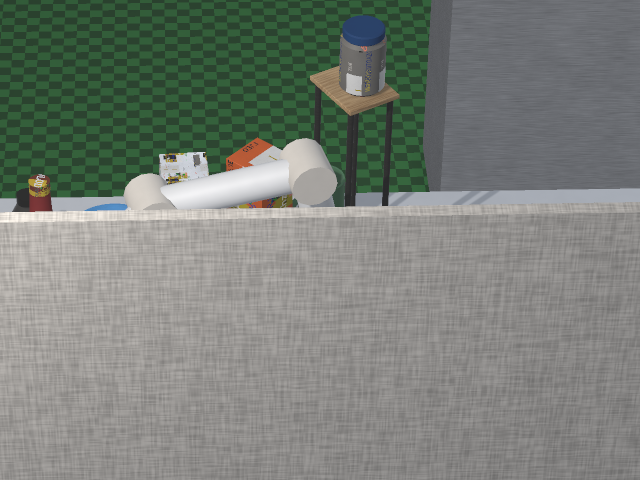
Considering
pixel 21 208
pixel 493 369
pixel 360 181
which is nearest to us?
pixel 493 369

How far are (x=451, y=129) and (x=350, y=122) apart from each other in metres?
1.227

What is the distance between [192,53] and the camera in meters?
5.364

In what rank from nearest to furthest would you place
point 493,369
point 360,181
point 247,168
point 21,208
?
1. point 493,369
2. point 247,168
3. point 21,208
4. point 360,181

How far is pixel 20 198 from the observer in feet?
11.844

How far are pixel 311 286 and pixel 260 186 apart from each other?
356 millimetres

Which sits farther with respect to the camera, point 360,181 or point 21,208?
point 360,181

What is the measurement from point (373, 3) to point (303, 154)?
7.333 feet

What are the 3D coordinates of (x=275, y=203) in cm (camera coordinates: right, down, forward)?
(-6.5, -5.3, 360.6)

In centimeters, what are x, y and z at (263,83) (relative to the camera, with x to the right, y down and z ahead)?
(-12.0, -33.2, 528.1)

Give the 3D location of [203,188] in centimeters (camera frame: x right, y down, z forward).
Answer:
(-15.8, -7.0, 336.5)

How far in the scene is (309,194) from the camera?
131.70 inches

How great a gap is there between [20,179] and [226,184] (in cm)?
170.7

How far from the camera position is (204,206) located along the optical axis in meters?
3.370

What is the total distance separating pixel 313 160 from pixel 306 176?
0.082 ft

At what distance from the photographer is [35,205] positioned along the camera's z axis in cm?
346.9

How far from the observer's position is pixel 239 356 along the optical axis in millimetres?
3090

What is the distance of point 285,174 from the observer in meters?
3.346

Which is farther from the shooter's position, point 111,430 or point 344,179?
point 344,179

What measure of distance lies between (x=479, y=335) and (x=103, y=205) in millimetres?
852

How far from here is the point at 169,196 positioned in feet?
11.062

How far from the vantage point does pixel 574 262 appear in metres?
3.026
